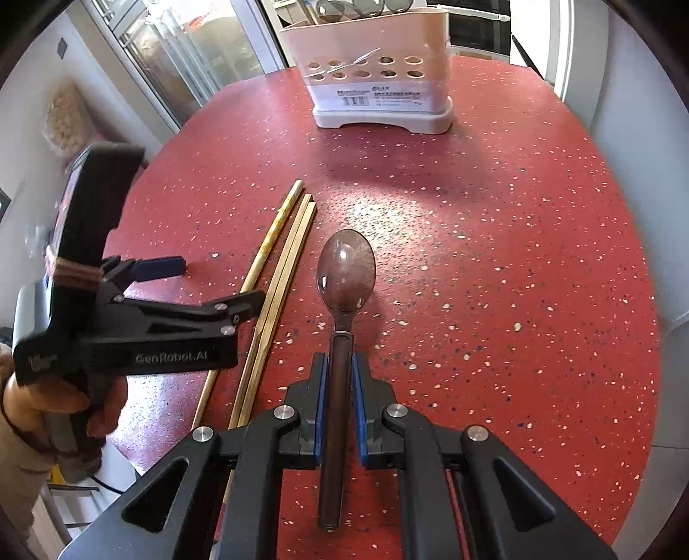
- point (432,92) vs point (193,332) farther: Point (432,92).
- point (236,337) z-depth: 4.5 in.
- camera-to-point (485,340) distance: 5.3 in.
